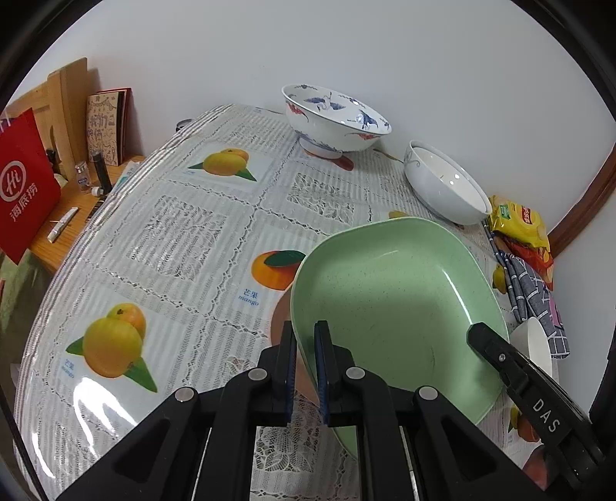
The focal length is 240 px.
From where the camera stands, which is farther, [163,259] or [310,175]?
[310,175]

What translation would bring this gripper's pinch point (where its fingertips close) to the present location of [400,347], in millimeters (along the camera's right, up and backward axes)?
(61, -15, -3)

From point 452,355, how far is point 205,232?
0.743 feet

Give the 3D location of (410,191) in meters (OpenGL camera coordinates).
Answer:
(0.188, 0.135, -0.372)

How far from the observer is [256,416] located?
6.4cm

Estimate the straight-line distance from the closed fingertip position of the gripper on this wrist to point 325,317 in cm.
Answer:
1.5

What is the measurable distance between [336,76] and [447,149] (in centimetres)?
27.5

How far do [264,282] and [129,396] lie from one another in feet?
0.47

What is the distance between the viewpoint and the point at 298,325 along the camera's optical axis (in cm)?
11.4

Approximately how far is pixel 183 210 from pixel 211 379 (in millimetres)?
161

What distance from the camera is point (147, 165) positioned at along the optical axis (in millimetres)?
229

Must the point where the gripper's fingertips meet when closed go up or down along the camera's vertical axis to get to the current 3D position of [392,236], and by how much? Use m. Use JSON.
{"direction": "up", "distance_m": 0.057}

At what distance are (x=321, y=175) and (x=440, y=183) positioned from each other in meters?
0.17

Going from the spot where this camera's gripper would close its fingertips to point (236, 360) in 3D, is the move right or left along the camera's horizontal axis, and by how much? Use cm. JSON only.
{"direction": "left", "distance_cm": 4.8}

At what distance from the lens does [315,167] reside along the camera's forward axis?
0.31m

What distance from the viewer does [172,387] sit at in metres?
0.13

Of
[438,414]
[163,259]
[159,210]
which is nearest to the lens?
[438,414]

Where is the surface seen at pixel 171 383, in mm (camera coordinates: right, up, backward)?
(-92, -80, -131)

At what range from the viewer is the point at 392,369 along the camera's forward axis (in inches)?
4.98

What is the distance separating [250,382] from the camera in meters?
0.07

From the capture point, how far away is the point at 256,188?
0.25 m

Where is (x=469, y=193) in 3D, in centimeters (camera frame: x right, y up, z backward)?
(33.3, 15.0, -37.5)

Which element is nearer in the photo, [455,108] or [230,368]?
[230,368]

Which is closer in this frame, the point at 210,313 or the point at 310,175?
the point at 210,313

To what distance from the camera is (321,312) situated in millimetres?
135

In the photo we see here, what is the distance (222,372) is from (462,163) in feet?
1.88

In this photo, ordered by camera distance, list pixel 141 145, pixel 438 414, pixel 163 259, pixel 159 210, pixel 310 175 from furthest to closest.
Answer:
1. pixel 141 145
2. pixel 310 175
3. pixel 159 210
4. pixel 163 259
5. pixel 438 414
